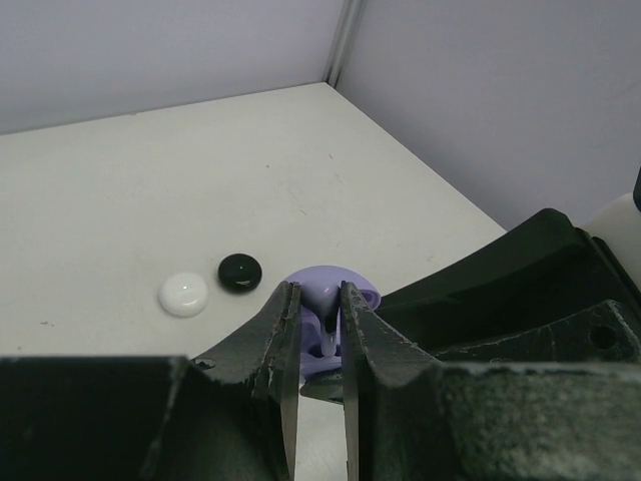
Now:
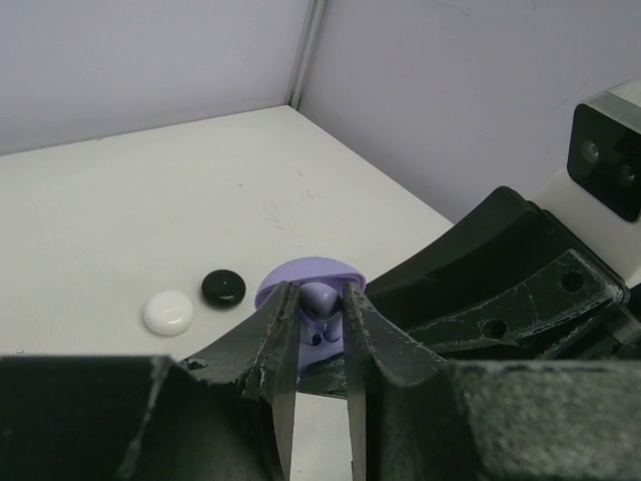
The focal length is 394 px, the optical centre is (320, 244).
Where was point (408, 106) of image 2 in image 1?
[450, 88]
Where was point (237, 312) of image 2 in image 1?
[252, 297]
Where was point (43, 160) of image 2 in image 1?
[78, 135]
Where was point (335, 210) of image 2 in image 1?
[362, 197]
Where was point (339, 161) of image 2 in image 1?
[372, 144]
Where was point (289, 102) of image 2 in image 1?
[327, 79]
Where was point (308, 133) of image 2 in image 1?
[343, 113]
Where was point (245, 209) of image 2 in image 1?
[270, 192]
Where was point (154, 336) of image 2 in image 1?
[169, 316]
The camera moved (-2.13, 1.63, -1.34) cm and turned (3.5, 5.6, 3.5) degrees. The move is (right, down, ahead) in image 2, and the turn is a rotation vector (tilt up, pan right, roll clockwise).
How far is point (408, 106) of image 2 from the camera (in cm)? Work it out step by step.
Match in image 1: (450, 88)
Lens distortion: small
Corrected for the turn = (450, 88) rotated by (-3.5, -5.6, -3.5) degrees = (398, 113)
Parallax in x = 398 − 408 = -10 px
Pixels from centre = 398 − 320 = 78 px
Depth = (focal length × move right − pixels from centre × move ahead) / parallax = (394 × (-2.13) − 78 × (-1.34)) / (-10) = (-839.22 − (-104.52)) / (-10) = -734.7 / (-10) = 73.5 cm
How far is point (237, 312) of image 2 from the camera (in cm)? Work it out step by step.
Match in image 1: (252, 297)
Lens distortion: small
Corrected for the turn = (252, 297) rotated by (-3.5, -5.6, -3.5) degrees = (215, 329)
Parallax in x = 215 − 237 = -22 px
Pixels from centre = 215 − 320 = -105 px
Depth = (focal length × move right − pixels from centre × move ahead) / parallax = (394 × (-2.13) − (-105) × (-1.34)) / (-22) = (-839.22 − 140.7) / (-22) = -979.92 / (-22) = 44.5 cm
